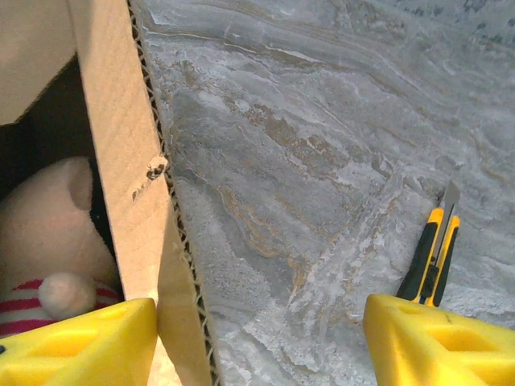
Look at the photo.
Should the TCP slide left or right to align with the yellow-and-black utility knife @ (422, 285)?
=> Right.
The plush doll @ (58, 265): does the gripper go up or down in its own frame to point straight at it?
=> Down.
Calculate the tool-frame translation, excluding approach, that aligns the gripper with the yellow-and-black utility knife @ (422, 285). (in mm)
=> 159mm right, then 139mm down.
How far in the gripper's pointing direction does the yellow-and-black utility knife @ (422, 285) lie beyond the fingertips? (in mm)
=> 166mm.
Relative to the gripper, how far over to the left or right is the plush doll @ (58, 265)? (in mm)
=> 117mm left.
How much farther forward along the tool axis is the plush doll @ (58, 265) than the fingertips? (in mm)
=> 77mm.
